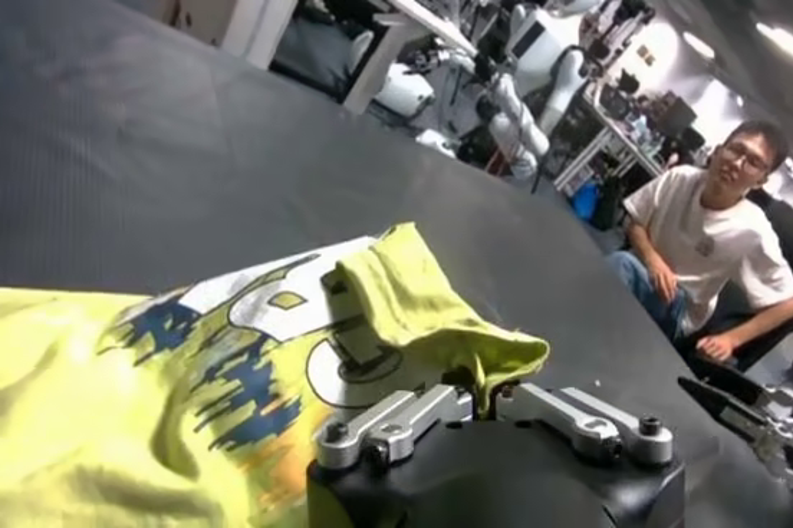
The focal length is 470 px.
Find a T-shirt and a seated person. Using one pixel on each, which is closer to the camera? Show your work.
T-shirt: pixel (160, 389), depth ≈ 20.3 cm
Seated person: pixel (704, 231), depth ≈ 154.5 cm
Depths: 20.3 < 154.5
Closer: T-shirt
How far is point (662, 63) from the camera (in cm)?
487.2
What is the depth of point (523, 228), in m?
0.691
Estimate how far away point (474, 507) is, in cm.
13.2
